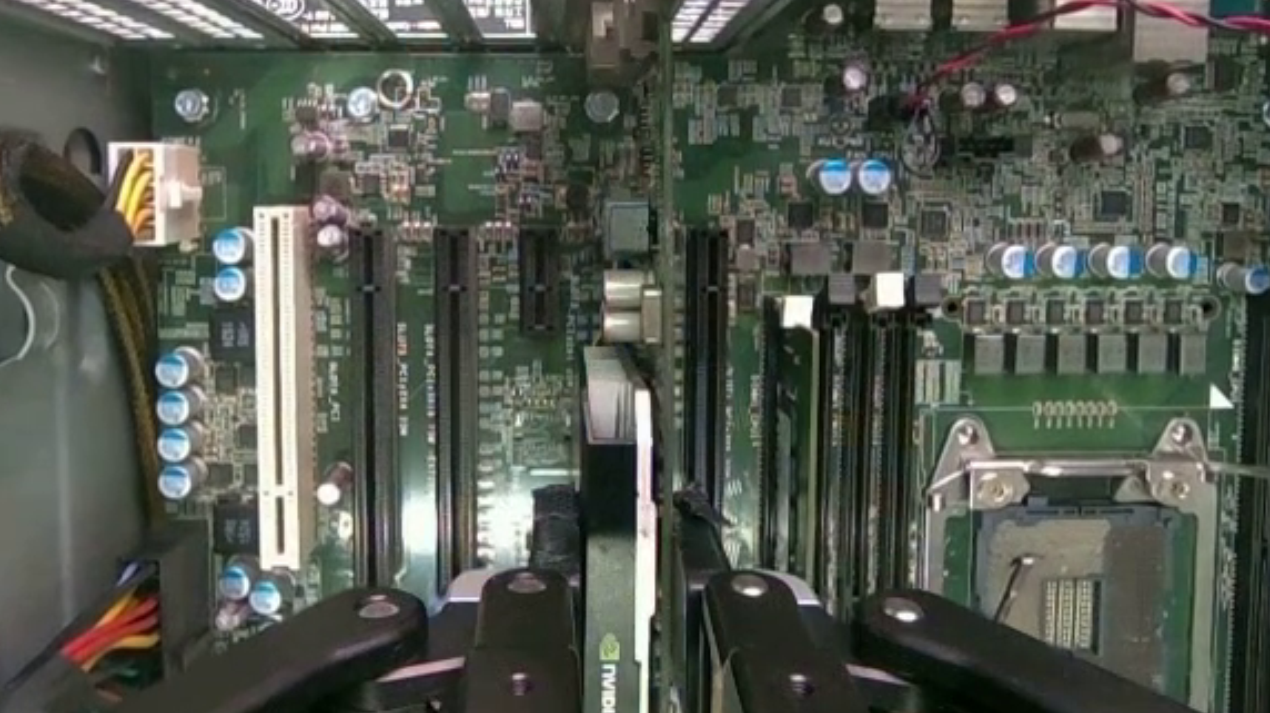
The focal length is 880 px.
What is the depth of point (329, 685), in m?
0.087
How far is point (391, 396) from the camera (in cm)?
21.6
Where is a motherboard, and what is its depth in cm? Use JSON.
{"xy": [926, 338], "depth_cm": 21.9}
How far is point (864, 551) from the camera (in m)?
0.220
